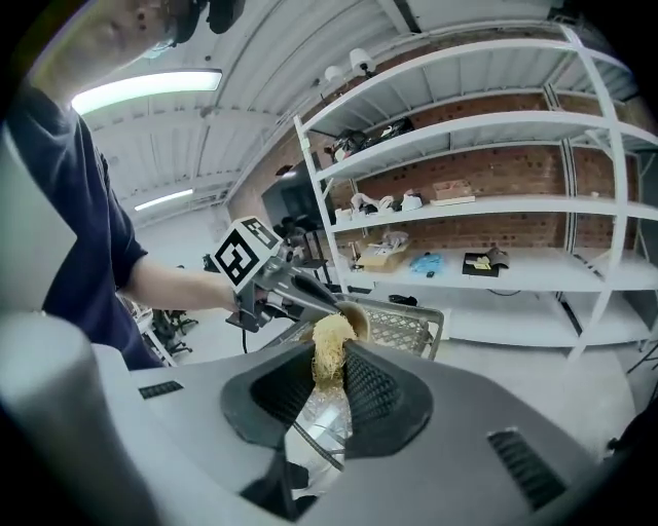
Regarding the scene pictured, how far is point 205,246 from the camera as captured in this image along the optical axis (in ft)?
12.58

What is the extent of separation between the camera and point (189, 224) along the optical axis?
138.45 inches

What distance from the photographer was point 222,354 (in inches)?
53.40

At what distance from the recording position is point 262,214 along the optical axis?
119.12 inches

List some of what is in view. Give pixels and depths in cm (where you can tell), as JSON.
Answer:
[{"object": "sponge", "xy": [331, 347]}, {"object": "bowl", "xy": [358, 321], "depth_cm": 19.8}]

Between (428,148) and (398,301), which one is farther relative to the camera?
(398,301)

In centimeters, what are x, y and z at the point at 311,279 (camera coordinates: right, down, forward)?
(-3.0, 2.8, 24.7)

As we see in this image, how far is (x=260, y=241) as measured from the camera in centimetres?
18.3

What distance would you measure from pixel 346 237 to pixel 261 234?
179.9 centimetres

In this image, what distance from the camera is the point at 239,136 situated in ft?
6.25

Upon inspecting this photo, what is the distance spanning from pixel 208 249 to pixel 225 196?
1632mm

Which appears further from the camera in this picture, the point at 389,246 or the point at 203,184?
the point at 203,184

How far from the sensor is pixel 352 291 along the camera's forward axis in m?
2.12

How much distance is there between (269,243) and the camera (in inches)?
7.86

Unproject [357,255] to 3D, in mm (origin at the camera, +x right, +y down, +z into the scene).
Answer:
(230, -62, 1290)

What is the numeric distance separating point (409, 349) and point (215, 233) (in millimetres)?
5348

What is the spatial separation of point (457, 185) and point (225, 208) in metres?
5.64

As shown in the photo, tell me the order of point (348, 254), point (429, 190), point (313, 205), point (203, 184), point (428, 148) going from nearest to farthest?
point (428, 148), point (429, 190), point (313, 205), point (348, 254), point (203, 184)
